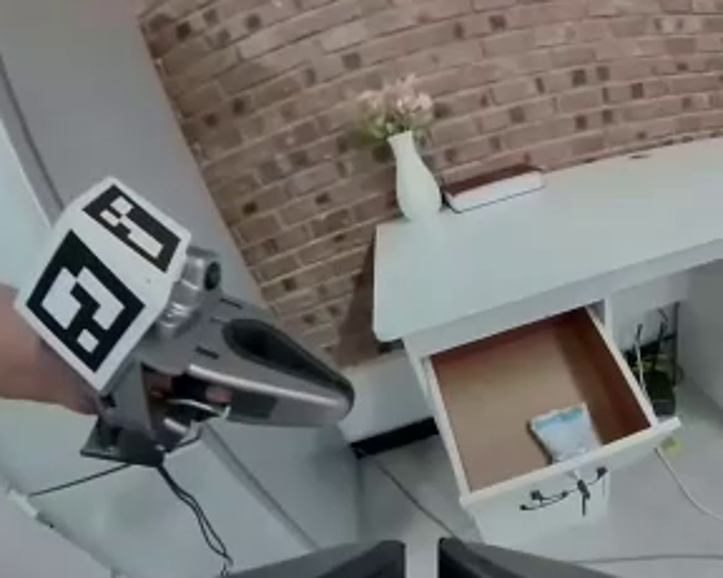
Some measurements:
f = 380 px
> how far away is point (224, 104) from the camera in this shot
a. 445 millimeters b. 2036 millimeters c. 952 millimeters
c. 952 millimeters
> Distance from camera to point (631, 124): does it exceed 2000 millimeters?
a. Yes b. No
b. No
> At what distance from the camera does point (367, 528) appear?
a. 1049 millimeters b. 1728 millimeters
a. 1049 millimeters
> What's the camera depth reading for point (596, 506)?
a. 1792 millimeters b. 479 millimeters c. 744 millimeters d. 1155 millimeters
c. 744 millimeters
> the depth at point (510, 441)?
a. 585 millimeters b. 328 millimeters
a. 585 millimeters
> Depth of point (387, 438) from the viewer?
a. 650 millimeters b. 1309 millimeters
b. 1309 millimeters
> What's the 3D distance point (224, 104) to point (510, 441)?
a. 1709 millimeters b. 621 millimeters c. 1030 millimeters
c. 1030 millimeters
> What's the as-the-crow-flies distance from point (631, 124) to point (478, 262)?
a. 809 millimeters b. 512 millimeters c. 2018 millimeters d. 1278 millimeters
a. 809 millimeters
